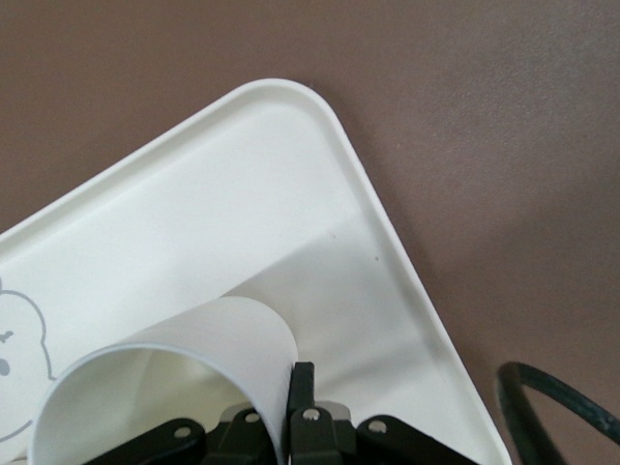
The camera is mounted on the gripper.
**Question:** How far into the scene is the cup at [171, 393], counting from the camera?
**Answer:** 7.0 inches

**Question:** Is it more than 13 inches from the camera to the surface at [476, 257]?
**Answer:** No

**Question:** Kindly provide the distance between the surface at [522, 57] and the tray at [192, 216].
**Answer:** 6.4 inches

